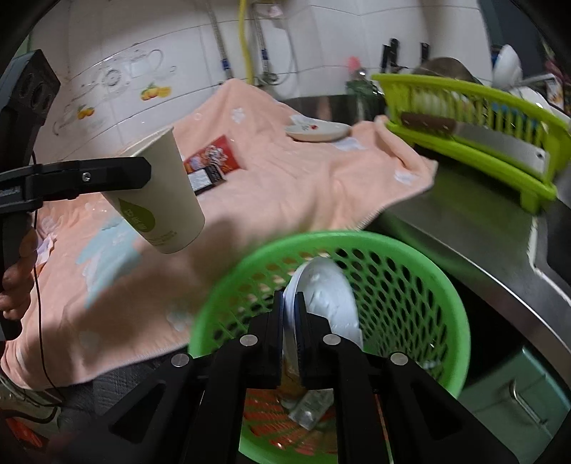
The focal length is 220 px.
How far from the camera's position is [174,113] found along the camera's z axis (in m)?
0.54

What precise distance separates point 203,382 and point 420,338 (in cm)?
25.0

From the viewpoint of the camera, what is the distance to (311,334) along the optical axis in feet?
0.28

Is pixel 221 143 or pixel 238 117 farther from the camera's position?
pixel 238 117

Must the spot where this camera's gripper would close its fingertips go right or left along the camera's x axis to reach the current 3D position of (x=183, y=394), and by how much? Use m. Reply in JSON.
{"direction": "left", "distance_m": 0.033}

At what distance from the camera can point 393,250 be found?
0.24m

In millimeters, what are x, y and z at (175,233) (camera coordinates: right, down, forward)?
(-82, -7, 150)

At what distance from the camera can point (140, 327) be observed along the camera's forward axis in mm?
217

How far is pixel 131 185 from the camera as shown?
9.7 cm

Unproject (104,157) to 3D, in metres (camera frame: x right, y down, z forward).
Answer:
(-0.570, -0.272, 0.478)

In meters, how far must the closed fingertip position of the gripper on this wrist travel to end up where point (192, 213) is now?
0.10

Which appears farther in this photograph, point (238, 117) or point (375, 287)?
point (238, 117)

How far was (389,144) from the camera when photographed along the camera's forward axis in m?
0.36

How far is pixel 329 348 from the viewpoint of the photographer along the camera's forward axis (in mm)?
74

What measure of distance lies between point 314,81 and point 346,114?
0.552 feet

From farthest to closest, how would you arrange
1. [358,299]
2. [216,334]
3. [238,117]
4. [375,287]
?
[238,117] > [358,299] > [375,287] > [216,334]

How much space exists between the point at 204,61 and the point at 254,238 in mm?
653

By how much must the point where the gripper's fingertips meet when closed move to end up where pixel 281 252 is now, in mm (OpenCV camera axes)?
(-5, -25, 151)

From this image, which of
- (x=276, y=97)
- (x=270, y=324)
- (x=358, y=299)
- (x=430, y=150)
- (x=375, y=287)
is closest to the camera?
(x=270, y=324)

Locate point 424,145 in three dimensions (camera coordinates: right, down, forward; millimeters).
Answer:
(274, -191, 333)

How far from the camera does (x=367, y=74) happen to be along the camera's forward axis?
47.0 centimetres

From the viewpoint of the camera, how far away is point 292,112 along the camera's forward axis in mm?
605

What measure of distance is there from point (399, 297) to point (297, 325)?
8.91 inches

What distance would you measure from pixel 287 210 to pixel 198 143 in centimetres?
46.4

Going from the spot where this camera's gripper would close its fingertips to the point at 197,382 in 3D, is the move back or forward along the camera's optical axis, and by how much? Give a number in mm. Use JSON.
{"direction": "back", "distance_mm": 66}

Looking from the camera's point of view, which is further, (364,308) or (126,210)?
(364,308)

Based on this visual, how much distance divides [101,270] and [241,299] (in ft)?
0.75
